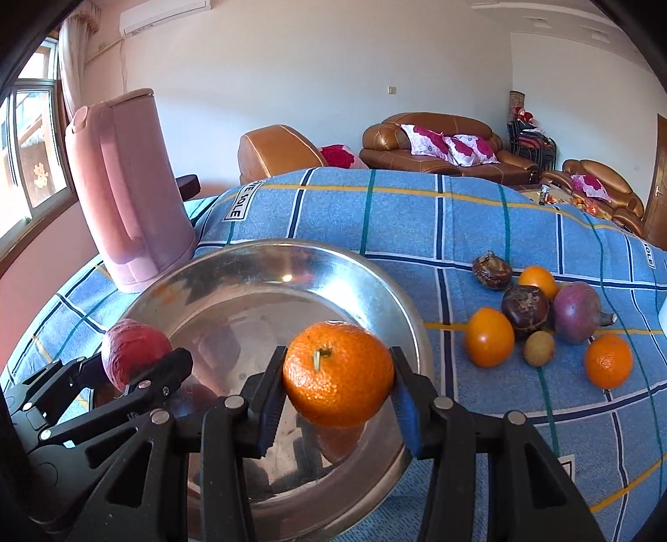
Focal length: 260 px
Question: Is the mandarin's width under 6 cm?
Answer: yes

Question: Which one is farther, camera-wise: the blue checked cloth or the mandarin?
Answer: the blue checked cloth

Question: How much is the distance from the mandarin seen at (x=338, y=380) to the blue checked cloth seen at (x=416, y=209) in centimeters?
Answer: 22.0 cm

